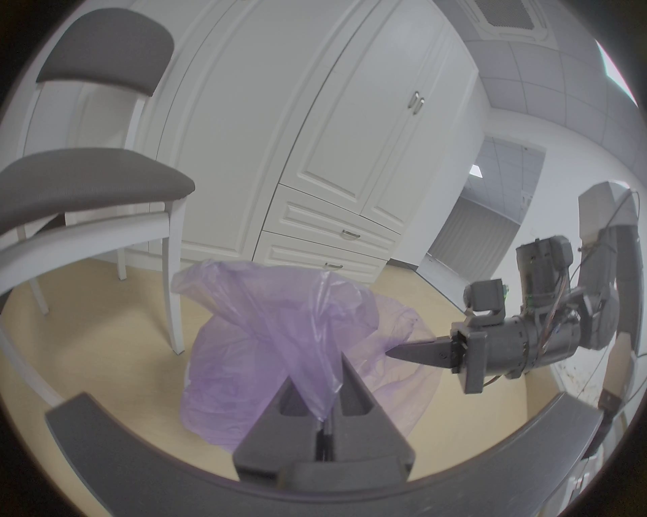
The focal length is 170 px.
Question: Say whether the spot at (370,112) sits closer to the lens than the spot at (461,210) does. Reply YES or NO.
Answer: YES

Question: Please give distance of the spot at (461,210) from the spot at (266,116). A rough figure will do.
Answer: 709 cm

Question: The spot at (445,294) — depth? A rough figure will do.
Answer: 216 cm

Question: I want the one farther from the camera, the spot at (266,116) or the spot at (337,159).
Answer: The spot at (337,159)

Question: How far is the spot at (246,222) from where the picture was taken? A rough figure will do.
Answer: 59 cm

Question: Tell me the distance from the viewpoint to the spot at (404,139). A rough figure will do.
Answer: 65 cm

